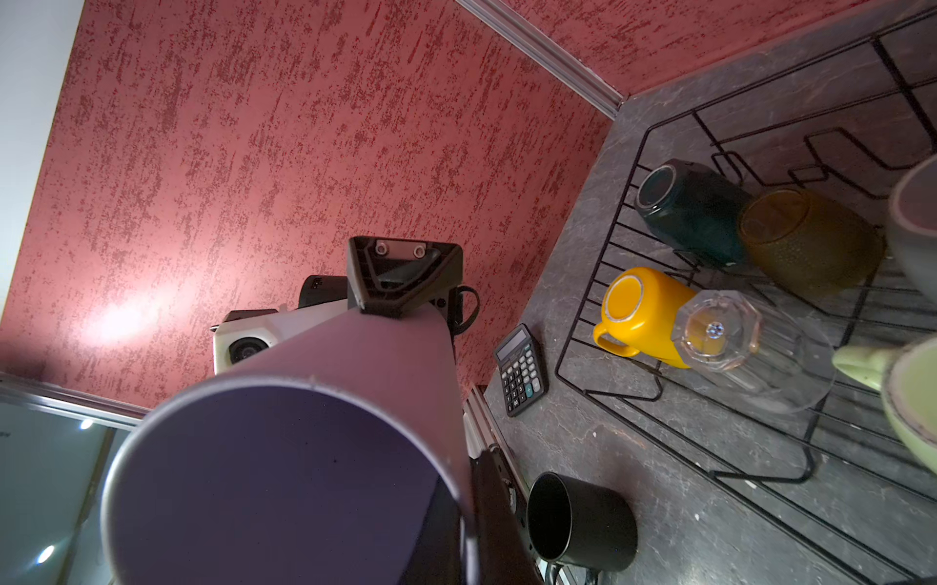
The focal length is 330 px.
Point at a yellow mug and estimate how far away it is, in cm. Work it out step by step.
Position in the image: (645, 297)
Endpoints: (640, 352), (656, 270)
Size in pixels = √((656 - 640)² + (352 - 270)²) = 84 px
Real size ≈ 8.2 cm
Depth = focal length · real size / size in pixels = 330 · 8.2 / 84 = 32.2 cm
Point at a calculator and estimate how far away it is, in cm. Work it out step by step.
Position in the image: (519, 358)
Endpoints: (512, 331), (528, 405)
Size in pixels = √((528 - 512)² + (405 - 331)²) = 76 px
Real size ≈ 14.7 cm
Depth = focal length · real size / size in pixels = 330 · 14.7 / 76 = 63.8 cm
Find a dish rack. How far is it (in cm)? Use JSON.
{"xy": [827, 167], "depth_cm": 33.2}
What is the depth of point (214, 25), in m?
0.577
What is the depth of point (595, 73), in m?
0.727
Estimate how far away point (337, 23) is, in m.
0.620
